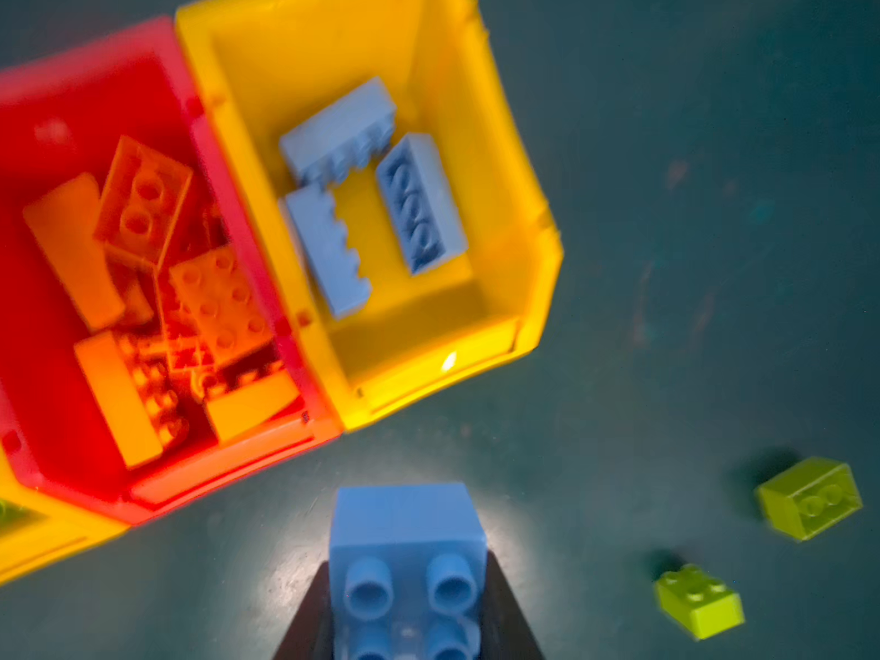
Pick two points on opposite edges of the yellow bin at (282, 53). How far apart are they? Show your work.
Physical size ≈ 12.3 cm
Edges: (251, 224), (515, 128)
Apparent size = √((515 - 251)² + (224 - 128)²) = 281 px
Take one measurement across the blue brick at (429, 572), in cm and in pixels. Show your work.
Physical size ≈ 3.3 cm
Edges: (329, 572), (485, 572)
Apparent size = 485 - 329 = 156 px
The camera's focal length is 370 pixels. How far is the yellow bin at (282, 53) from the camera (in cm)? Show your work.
Depth = focal length × physical size / apparent size = 370 × 12.3 / 281 = 16.2 cm
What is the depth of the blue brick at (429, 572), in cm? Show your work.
Depth = focal length × physical size / apparent size = 370 × 3.3 / 156 = 7.8 cm
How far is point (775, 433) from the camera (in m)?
0.273
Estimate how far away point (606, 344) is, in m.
0.256
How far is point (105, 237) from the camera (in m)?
0.178
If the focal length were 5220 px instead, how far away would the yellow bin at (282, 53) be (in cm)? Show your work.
Depth = focal length × physical size / apparent size = 5220 × 12.3 / 281 = 228.5 cm
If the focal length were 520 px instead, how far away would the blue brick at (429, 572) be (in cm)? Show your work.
Depth = focal length × physical size / apparent size = 520 × 3.3 / 156 = 11.0 cm
